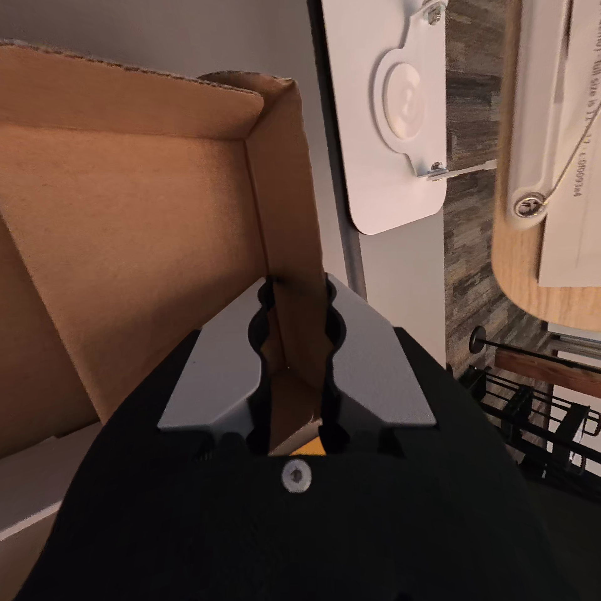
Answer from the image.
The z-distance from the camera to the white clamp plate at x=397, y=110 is 23.8 centimeters.
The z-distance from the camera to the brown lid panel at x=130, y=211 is 10.4 centimeters.
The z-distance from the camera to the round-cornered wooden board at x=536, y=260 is 14.3 centimeters.
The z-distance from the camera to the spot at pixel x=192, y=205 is 11.6 centimeters.
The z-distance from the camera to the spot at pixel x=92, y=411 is 15.8 centimeters.
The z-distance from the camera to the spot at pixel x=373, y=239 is 26.8 centimeters.
